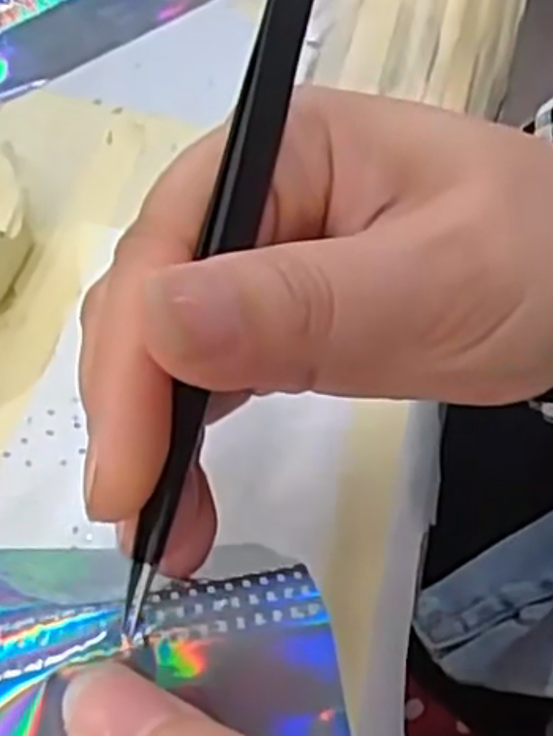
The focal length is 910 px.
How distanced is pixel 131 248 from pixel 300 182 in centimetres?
3.4

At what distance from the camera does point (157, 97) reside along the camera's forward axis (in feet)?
1.031

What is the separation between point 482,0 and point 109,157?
0.158 meters

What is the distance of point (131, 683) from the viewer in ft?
0.434

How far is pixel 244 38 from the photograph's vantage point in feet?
1.105

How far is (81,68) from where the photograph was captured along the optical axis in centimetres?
31.7

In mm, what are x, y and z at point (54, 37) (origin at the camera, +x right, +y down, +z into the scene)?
(-79, -118, 324)

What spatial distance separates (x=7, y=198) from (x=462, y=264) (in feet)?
0.449

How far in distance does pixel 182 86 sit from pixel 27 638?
230 millimetres

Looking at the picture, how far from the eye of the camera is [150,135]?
302 mm

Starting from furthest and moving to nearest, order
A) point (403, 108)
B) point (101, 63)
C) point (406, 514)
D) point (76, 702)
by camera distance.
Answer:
point (101, 63), point (406, 514), point (403, 108), point (76, 702)

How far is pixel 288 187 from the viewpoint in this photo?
0.161 meters

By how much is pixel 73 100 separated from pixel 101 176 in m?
0.036

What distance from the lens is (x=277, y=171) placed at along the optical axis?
0.160 metres

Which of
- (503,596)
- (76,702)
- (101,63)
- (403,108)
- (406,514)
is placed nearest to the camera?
(76,702)

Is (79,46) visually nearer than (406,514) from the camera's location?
No

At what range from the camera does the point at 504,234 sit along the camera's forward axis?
6.17 inches

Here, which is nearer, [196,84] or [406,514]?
[406,514]

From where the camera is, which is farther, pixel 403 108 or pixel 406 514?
pixel 406 514

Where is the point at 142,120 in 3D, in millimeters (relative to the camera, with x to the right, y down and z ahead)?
(-45, -83, 305)

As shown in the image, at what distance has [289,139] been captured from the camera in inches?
6.35

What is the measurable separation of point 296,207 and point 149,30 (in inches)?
7.89

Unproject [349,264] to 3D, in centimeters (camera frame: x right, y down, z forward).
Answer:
(1.2, -1.7, 14.6)
